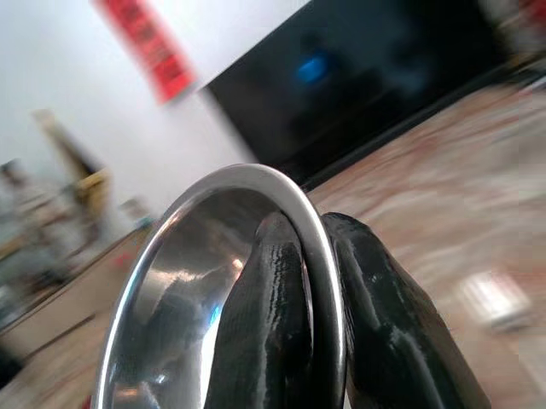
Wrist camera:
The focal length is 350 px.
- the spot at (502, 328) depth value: 25.0 centimeters
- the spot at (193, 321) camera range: 15.3 centimeters
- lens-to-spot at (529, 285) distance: 26.6 centimeters
